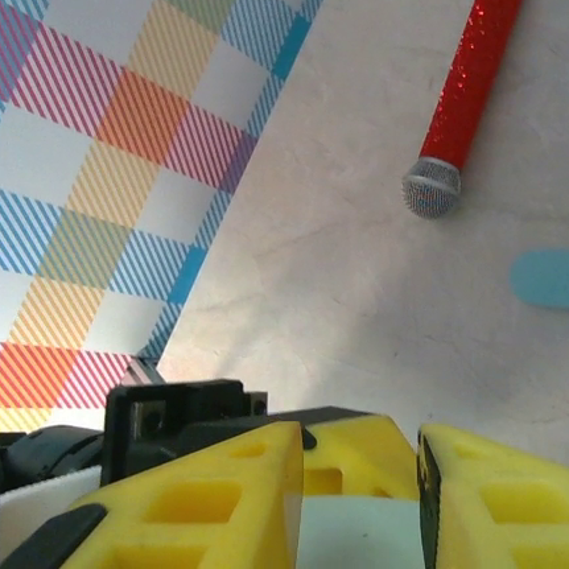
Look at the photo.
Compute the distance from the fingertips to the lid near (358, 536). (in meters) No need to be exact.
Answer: 0.04 m
